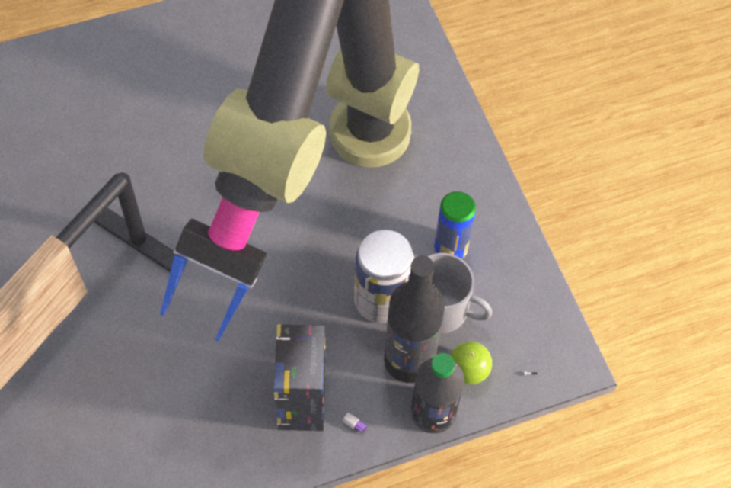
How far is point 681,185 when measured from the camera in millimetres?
3058

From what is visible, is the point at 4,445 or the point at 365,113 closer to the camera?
the point at 4,445

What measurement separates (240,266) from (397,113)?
0.484 meters

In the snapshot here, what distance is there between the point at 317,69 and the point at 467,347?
534mm

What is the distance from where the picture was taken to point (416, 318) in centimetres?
160.1

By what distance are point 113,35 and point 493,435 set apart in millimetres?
1256

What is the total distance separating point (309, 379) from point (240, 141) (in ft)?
1.224

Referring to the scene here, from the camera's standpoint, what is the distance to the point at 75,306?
5.759 ft

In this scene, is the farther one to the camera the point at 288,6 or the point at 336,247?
the point at 336,247

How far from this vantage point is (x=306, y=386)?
5.241ft

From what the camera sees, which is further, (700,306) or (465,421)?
(700,306)

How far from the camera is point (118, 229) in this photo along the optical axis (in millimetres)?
1876

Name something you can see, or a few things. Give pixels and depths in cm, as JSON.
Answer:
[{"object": "plug", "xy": [354, 422], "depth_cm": 173.1}, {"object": "box", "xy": [300, 377], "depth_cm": 160.4}]

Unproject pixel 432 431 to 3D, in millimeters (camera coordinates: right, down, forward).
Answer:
(96, 270, 1732)

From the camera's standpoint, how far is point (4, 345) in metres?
1.644

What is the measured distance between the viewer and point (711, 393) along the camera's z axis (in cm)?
278.7

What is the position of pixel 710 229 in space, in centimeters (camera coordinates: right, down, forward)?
(86.0, -3.5, 299.7)

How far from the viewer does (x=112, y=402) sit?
1.751 m
